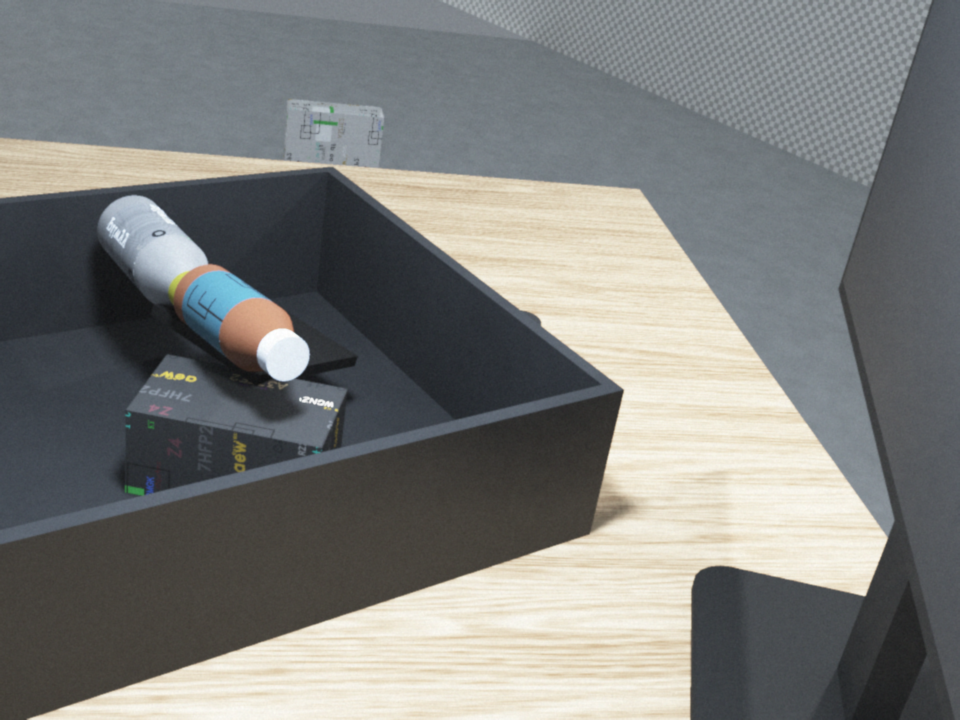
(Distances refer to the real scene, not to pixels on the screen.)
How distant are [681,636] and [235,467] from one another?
308mm

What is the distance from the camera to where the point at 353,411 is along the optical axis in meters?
0.946

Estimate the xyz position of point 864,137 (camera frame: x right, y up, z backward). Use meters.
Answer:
(1.363, 0.789, -4.312)

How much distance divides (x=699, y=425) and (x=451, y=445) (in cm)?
34.6

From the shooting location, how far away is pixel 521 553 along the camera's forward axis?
0.822 metres

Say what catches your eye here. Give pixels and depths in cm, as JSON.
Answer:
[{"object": "bottle", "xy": [240, 322], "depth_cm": 77.6}]

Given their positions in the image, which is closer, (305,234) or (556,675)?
(556,675)

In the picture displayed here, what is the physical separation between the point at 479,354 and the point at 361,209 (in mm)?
191

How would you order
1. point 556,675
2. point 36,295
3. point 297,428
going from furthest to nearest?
point 36,295 > point 297,428 > point 556,675

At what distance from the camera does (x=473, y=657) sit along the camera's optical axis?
73.2 cm

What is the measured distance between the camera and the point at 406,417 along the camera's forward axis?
3.116 ft

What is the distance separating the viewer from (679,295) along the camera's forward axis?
4.041ft

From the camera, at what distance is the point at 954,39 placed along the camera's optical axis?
0.752 m

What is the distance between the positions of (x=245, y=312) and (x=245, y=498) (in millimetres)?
164

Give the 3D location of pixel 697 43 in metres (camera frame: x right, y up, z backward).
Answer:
(0.852, 1.240, -4.764)

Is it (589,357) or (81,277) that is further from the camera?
(589,357)

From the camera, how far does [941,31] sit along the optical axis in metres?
0.788

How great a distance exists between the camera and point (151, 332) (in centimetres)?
100.5
